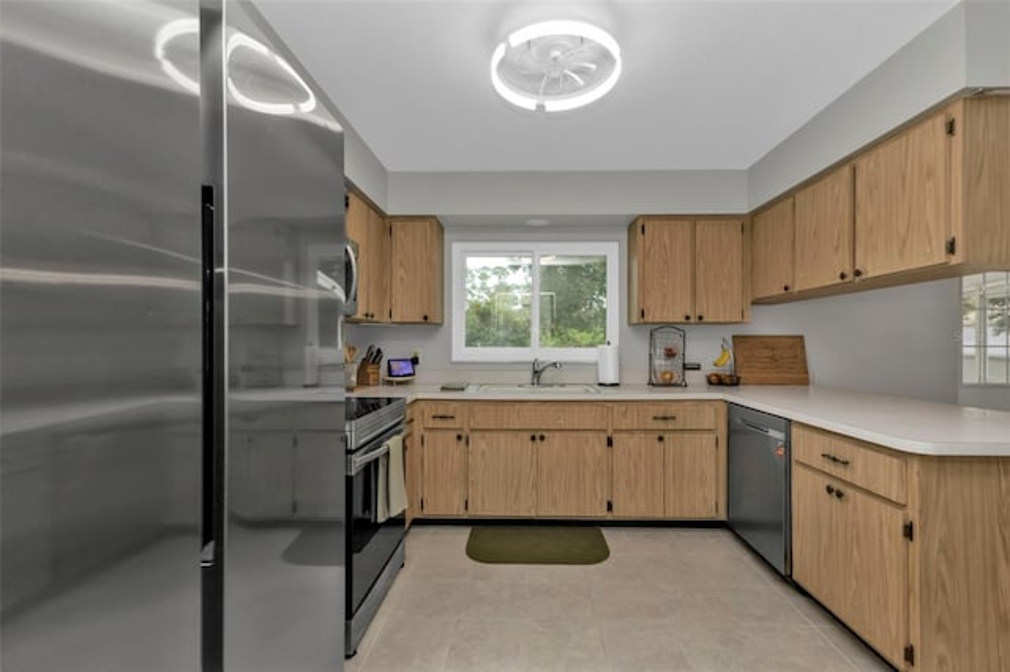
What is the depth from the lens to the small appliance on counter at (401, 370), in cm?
361.9
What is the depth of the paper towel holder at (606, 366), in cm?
359.4
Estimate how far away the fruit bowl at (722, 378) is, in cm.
347.1
